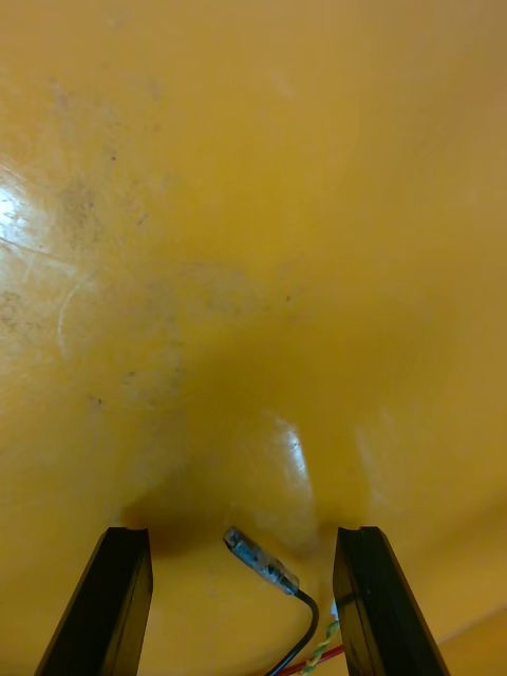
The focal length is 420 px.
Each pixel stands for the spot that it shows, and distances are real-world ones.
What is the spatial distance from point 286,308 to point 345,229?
0.057 feet

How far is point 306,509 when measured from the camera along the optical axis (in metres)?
0.101

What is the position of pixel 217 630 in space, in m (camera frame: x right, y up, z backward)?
(-0.008, -0.086, -0.122)

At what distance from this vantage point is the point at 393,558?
90 millimetres

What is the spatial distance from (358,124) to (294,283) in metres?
0.027

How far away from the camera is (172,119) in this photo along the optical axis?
0.063m

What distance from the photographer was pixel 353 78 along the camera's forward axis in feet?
0.202

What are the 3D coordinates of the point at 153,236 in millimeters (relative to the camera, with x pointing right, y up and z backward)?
(-15, 17, -71)

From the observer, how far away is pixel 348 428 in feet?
0.297

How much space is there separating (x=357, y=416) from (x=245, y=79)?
0.066 metres

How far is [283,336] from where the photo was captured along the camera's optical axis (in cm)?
8.0

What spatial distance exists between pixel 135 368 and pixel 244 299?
2.6 centimetres

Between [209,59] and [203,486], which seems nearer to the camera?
[209,59]

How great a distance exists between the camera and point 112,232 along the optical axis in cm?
7.0

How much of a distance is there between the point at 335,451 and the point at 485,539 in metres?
0.053

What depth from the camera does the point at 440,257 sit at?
0.243 ft

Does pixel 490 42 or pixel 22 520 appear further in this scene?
pixel 22 520

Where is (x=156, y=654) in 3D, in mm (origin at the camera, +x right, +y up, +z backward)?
(-27, -97, -126)

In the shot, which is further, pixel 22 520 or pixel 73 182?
pixel 22 520

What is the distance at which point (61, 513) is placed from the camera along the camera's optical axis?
99mm

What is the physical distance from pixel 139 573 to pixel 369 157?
0.093m
